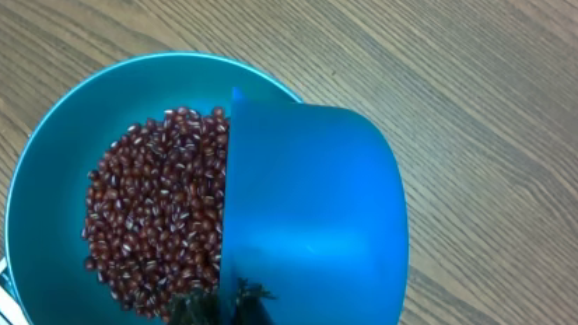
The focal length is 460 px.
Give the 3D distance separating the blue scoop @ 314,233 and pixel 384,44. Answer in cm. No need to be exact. roughly 26 centimetres
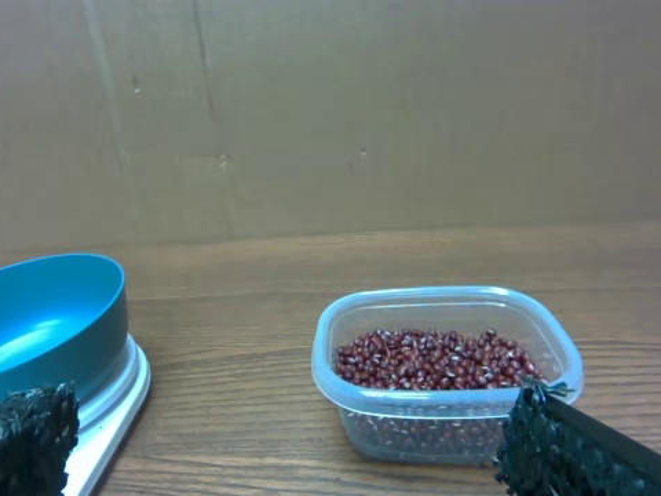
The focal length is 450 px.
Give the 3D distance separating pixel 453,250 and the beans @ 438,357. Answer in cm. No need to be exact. roughly 26 centimetres
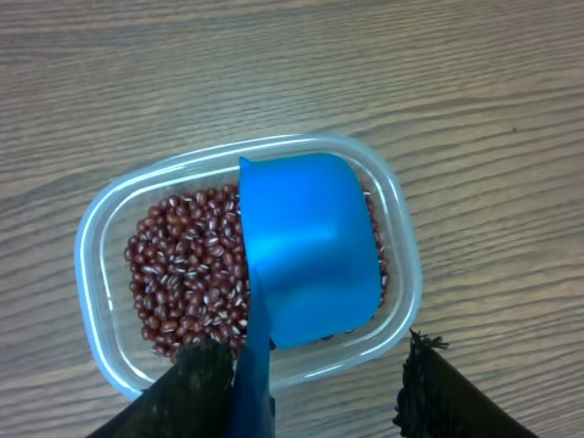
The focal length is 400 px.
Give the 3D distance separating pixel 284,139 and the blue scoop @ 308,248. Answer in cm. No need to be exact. roughly 7 centimetres
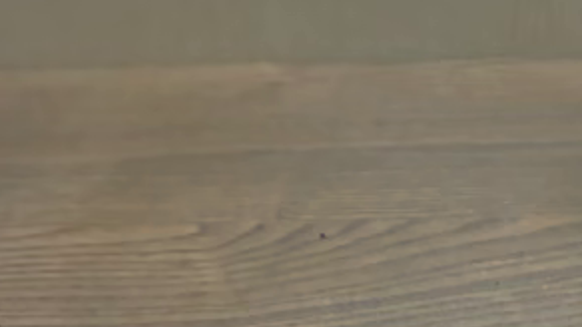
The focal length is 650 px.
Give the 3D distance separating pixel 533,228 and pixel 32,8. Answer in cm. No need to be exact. roughly 48 centimetres
